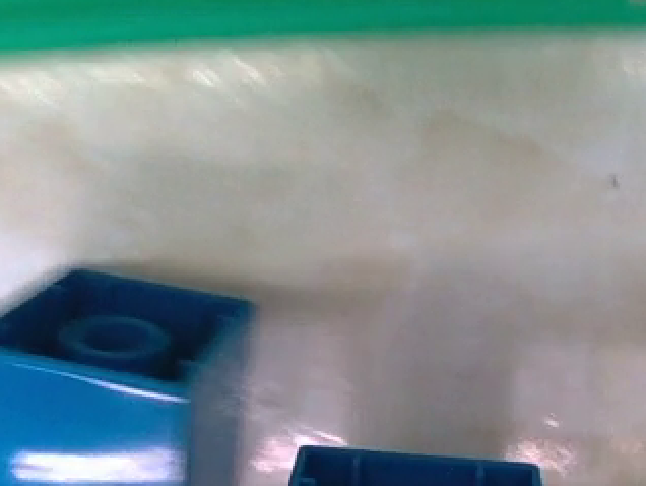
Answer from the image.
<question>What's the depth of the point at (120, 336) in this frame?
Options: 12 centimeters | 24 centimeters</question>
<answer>12 centimeters</answer>
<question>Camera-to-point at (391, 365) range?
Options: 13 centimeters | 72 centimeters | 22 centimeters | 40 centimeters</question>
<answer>13 centimeters</answer>
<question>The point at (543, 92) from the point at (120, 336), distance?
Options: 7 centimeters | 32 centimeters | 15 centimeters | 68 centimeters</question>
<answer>7 centimeters</answer>
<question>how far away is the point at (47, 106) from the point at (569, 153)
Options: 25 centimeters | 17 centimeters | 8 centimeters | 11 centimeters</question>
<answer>8 centimeters</answer>
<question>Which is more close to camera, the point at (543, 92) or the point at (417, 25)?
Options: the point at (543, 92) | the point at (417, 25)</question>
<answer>the point at (417, 25)</answer>
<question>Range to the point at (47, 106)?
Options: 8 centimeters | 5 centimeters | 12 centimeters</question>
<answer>12 centimeters</answer>
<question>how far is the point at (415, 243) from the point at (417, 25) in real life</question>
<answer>4 centimeters.</answer>
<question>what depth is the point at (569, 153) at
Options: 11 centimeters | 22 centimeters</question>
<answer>11 centimeters</answer>
